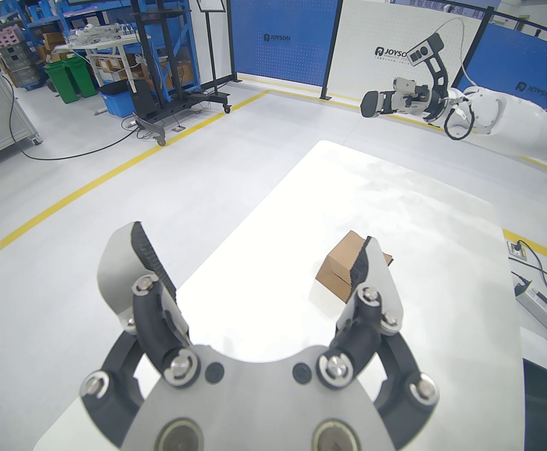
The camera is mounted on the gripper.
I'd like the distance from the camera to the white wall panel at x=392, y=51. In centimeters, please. 213.1
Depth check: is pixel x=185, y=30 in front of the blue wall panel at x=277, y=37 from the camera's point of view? yes
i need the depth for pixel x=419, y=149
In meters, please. 2.027
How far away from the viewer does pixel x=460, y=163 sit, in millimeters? 1873
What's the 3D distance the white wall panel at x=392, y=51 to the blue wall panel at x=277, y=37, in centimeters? 148.3
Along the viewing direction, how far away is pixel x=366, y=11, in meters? 2.018
